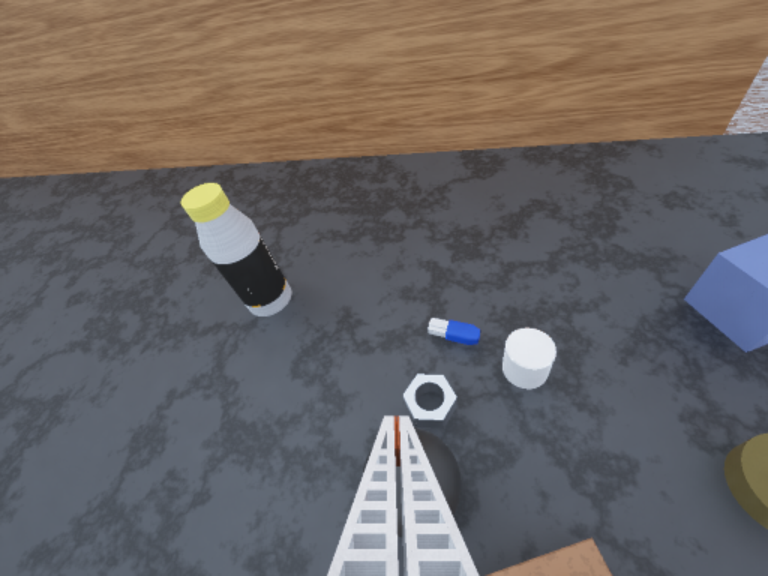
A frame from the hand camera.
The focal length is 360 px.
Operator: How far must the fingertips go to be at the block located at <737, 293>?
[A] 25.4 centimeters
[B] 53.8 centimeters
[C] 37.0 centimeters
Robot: A
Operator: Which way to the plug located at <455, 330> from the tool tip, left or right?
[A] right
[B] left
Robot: A
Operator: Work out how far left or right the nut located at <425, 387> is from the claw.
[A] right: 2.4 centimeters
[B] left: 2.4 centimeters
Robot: A
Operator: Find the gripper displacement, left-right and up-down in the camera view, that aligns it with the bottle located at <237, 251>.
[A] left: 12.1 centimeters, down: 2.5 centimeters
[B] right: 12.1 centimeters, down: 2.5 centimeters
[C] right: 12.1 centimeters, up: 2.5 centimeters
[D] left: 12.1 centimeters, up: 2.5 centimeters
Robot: D
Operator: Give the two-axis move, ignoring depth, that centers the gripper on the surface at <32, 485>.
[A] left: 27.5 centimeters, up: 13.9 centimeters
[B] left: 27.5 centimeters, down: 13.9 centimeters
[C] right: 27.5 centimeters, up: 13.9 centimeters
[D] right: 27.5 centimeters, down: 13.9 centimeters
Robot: B
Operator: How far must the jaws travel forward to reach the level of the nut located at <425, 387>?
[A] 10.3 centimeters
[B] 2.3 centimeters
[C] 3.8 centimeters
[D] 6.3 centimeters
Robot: A
